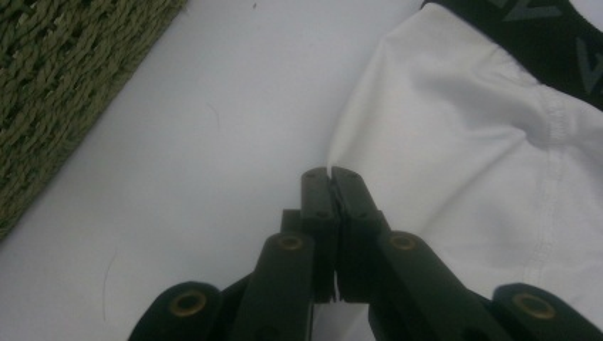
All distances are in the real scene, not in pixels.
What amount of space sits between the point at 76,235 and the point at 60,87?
2.99 inches

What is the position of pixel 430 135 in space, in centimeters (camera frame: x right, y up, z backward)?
(5.9, 1.6, -14.2)

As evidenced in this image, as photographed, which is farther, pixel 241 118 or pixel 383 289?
pixel 241 118

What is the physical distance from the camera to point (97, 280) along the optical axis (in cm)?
15.7

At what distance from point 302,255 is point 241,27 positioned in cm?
14.5

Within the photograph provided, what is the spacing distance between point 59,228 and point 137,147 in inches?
2.36

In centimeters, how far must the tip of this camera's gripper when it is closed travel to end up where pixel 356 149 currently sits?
3.8

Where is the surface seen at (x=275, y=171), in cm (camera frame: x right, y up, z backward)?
(-1.3, 0.0, -15.5)

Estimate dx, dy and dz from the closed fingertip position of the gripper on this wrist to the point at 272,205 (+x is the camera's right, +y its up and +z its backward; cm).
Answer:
(-2.3, -1.1, -4.0)

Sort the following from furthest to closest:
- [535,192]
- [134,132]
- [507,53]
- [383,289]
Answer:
[134,132]
[507,53]
[535,192]
[383,289]

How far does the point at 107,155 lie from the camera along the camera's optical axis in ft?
0.547

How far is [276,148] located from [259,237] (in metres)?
0.045

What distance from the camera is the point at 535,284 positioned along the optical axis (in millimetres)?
118

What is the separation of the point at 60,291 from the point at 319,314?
0.135m

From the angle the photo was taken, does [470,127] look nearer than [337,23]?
Yes

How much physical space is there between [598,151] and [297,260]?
0.134 metres

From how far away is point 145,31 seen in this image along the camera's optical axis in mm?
162

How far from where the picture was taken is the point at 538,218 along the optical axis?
0.425 ft

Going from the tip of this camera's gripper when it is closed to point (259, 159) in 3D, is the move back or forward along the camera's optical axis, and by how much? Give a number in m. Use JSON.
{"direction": "forward", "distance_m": 0.045}

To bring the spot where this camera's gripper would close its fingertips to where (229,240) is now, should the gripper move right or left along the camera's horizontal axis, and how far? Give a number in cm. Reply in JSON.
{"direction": "left", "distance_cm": 4.4}

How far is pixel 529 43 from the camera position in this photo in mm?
141

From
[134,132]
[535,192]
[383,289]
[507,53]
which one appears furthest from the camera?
[134,132]

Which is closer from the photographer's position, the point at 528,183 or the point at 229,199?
the point at 528,183

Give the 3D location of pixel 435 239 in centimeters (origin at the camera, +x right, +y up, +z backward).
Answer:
(5.7, -2.9, -13.0)

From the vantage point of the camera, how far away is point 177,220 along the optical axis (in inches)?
6.18

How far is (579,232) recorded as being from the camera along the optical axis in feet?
0.444

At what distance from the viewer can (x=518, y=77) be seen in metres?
0.139
